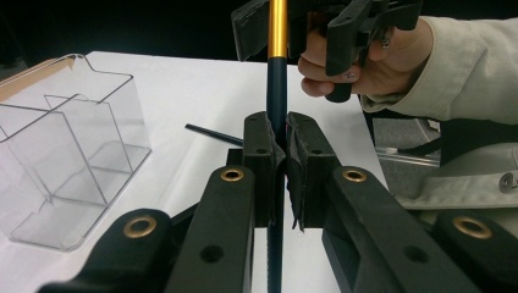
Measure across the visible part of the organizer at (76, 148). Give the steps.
Actual size ≈ 16.4 cm
Opposite edges: (75, 55), (75, 247)
Size in the image = 247 - 55 = 192 px
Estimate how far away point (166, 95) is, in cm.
39.2
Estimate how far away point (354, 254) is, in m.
0.070
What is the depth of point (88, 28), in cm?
99.3
